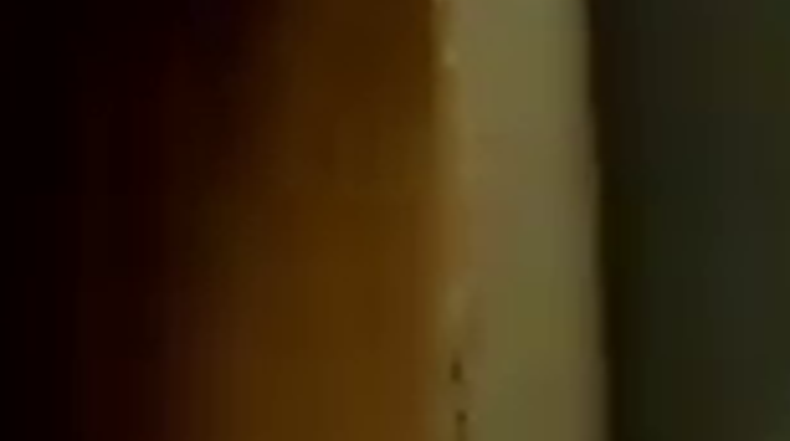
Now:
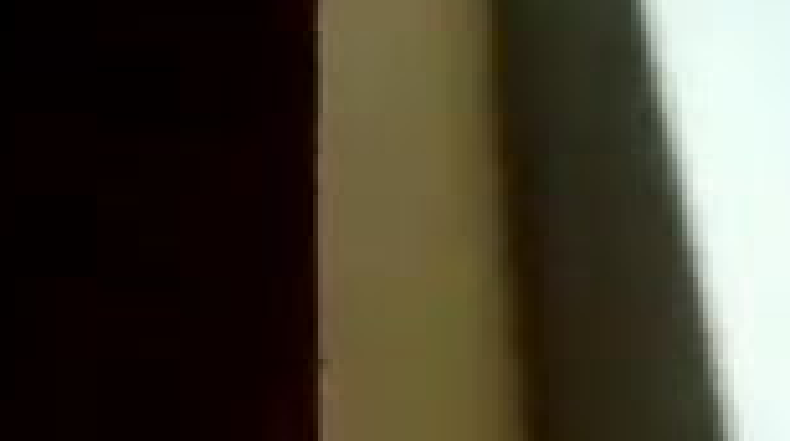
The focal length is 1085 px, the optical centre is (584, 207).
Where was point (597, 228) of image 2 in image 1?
out of view
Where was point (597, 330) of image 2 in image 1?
out of view
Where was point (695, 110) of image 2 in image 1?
out of view
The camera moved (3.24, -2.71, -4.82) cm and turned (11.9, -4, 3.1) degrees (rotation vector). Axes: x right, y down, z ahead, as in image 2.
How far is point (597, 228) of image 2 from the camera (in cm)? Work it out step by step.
Match in image 1: out of view, so can't triangulate
Depth by eye ≈ 21.5 cm
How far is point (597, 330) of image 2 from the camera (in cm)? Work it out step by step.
Match in image 1: out of view, so can't triangulate
Depth by eye ≈ 20.5 cm
